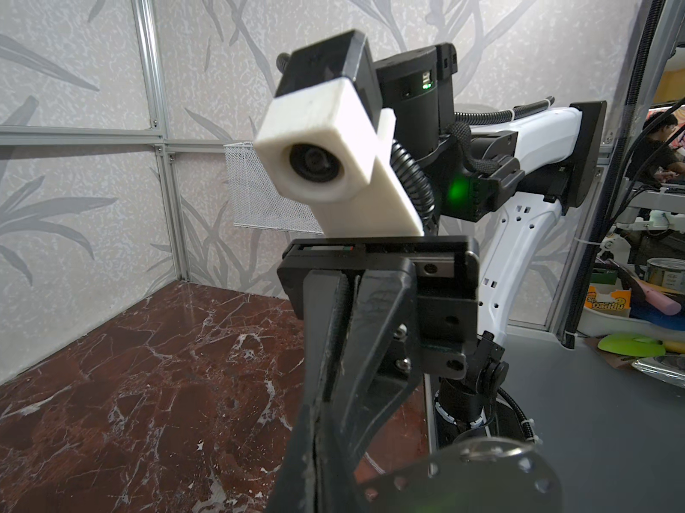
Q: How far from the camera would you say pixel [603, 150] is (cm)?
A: 58.2
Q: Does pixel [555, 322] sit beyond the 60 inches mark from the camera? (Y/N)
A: N
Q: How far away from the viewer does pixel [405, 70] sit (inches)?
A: 6.5
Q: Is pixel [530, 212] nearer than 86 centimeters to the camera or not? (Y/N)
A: Y
